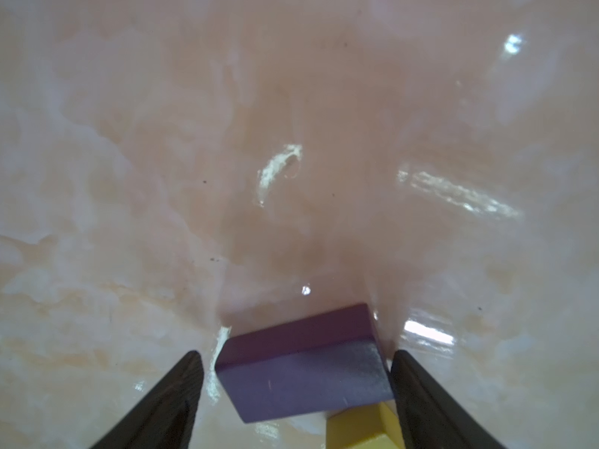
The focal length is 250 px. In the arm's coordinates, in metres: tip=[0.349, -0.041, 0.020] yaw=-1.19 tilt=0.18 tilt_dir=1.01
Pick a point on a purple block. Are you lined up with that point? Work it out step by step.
Purple block: pixel (309, 365)
Where the gripper would land: (300, 362)
Offset right in the image ≈ 0.004 m
Offset up in the image ≈ 0.005 m
Image right, in the arm's axes = (cos(yaw), sin(yaw)) = (cos(-1.19), sin(-1.19)) = (0.372, -0.928)
Image up, in the arm's axes = (-sin(yaw), cos(yaw)) = (0.928, 0.372)
Move = offset right * image right + offset up * image up = 0.004 * (0.372, -0.928) + 0.005 * (0.928, 0.372) = (0.006, -0.002) m
Goal = tip + move = (0.349, -0.041) + (0.006, -0.002) = (0.355, -0.043) m
Length of the move = sqrt(0.006^2 + (-0.002)^2) = 0.006 m
Lined up (within 0.02 m)? 0.006 < 0.02, so yes
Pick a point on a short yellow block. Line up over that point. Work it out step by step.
Short yellow block: pixel (364, 427)
Where the gripper would land: (300, 362)
Offset right in the image ≈ 0.026 m
Offset up in the image ≈ -0.027 m
Image right, in the arm's axes = (cos(yaw), sin(yaw)) = (cos(-1.19), sin(-1.19)) = (0.372, -0.928)
Image up, in the arm's axes = (-sin(yaw), cos(yaw)) = (0.928, 0.372)
Move = offset right * image right + offset up * image up = 0.026 * (0.372, -0.928) + (-0.027) * (0.928, 0.372) = (-0.015, -0.034) m
Goal = tip + move = (0.349, -0.041) + (-0.015, -0.034) = (0.334, -0.075) m
Length of the move = sqrt((-0.015)^2 + (-0.034)^2) = 0.037 m
Lined up before moving (within 0.02 m)? 0.037 >= 0.02, so no
